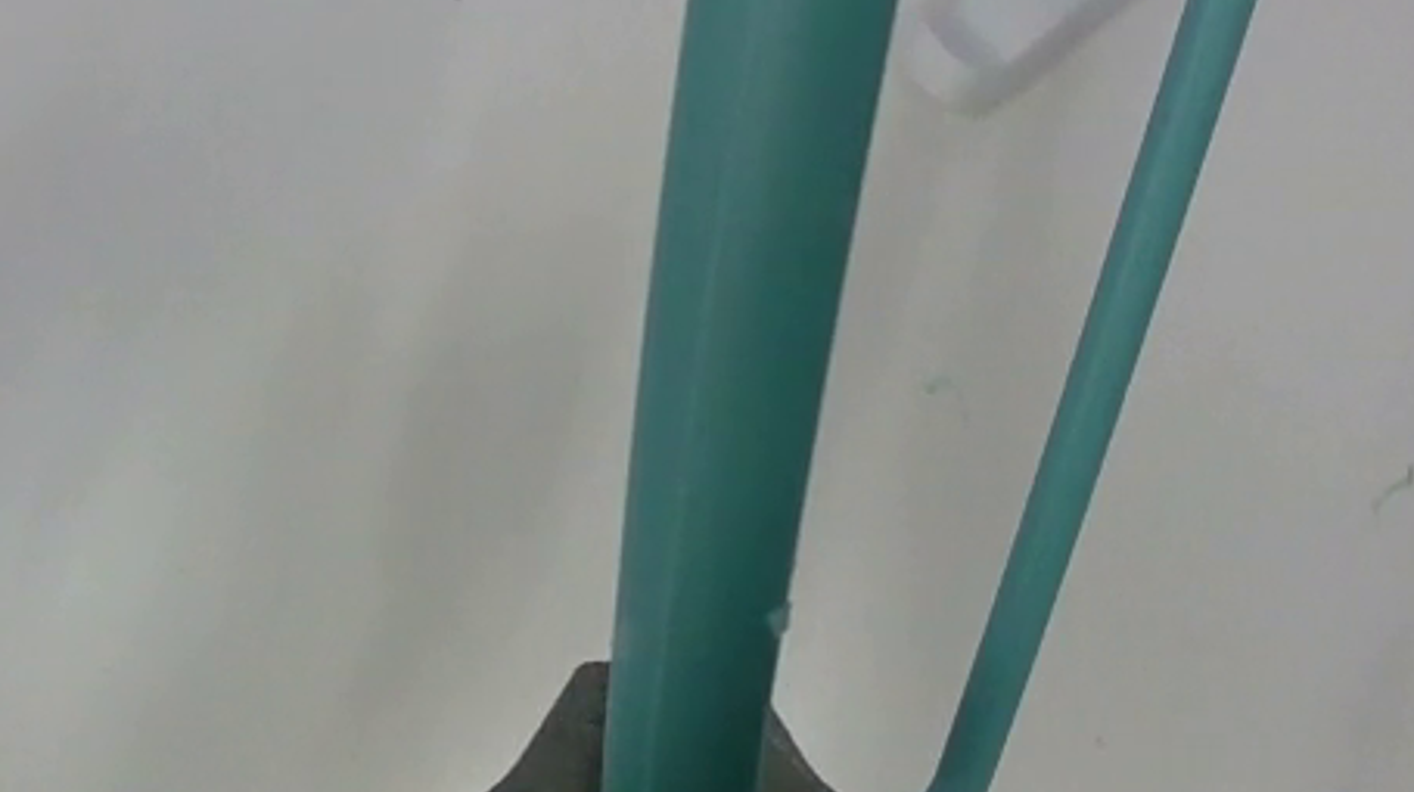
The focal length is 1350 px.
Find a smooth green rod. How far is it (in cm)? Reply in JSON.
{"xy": [719, 411], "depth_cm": 7.8}
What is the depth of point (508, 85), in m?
0.496
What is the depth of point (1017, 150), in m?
0.438
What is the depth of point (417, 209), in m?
0.497
